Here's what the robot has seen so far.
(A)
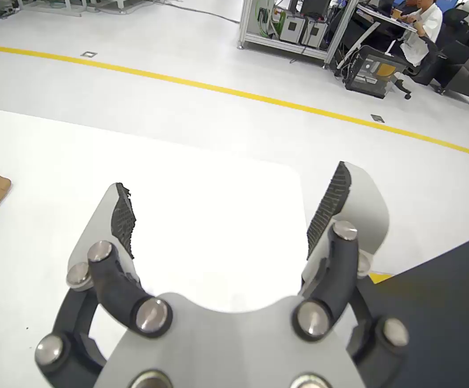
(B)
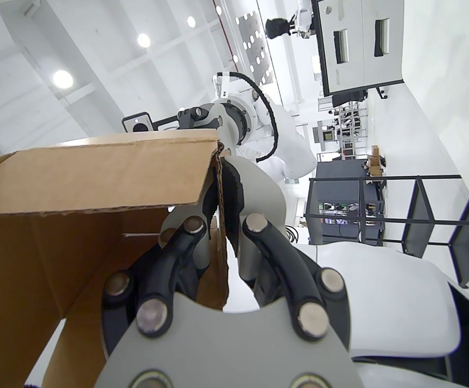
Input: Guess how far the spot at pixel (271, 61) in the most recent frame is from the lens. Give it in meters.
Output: Close to 6.74 m.
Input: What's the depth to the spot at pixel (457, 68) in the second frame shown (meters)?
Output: Roughly 0.25 m.
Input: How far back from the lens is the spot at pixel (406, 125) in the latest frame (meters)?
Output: 2.91 m from the camera.
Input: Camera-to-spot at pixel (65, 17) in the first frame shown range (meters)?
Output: Close to 2.43 m.
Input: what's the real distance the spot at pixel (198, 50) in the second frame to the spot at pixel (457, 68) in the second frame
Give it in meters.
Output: Roughly 6.61 m in a straight line.
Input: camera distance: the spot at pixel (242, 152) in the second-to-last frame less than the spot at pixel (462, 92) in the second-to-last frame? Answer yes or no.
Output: yes
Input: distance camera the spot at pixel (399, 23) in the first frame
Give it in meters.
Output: 1.82 m or so.
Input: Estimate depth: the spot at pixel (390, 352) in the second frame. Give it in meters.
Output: Approximately 0.28 m.
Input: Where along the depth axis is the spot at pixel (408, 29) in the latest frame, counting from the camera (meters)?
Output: It's roughly 0.41 m from the lens.
